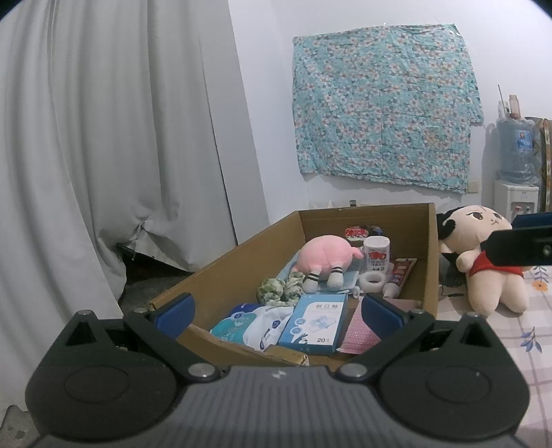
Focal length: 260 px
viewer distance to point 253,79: 1.34 metres
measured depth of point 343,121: 1.61 metres
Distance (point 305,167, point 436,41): 1.36 metres
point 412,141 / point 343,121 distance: 0.49 metres
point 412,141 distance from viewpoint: 1.46 metres
